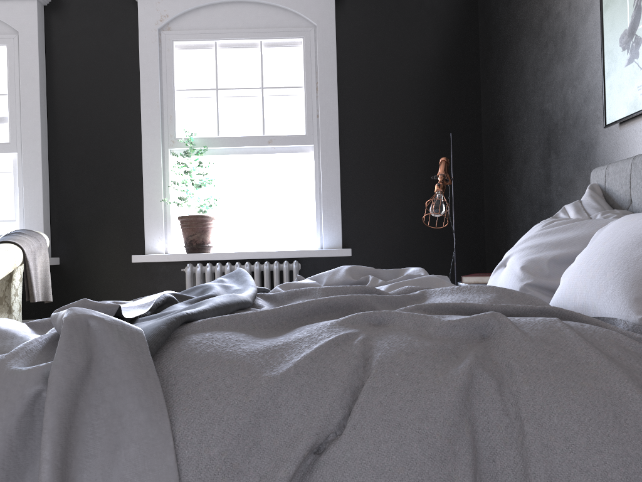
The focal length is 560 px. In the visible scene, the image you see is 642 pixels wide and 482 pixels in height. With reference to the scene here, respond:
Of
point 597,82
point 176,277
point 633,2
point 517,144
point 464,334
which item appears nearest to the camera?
point 464,334

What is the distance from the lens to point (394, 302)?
1.91 meters

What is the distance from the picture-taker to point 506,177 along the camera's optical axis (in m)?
4.73

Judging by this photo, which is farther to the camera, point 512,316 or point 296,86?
point 296,86

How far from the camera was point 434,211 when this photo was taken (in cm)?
385

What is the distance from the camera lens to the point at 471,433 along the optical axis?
119 cm

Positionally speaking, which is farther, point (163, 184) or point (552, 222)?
point (163, 184)

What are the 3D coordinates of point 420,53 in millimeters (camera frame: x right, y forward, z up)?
(960, 5368, 1920)

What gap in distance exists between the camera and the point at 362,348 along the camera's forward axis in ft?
4.46

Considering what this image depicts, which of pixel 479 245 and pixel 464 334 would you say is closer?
pixel 464 334

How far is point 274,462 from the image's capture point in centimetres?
115

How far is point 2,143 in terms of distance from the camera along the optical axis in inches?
205

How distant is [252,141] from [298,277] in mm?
2845

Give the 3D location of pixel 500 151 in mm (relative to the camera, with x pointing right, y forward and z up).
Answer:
(1573, 4868, 880)

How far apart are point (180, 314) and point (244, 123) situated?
406 centimetres

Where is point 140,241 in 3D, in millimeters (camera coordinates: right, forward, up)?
(-1732, 5322, 97)

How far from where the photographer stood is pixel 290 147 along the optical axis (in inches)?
208

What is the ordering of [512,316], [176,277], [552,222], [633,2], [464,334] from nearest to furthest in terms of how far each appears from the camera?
[464,334] → [512,316] → [552,222] → [633,2] → [176,277]

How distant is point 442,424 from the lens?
117cm

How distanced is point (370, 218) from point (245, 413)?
4275mm

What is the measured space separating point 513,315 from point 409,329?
0.40 meters

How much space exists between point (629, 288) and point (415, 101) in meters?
4.09

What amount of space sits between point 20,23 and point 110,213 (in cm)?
192
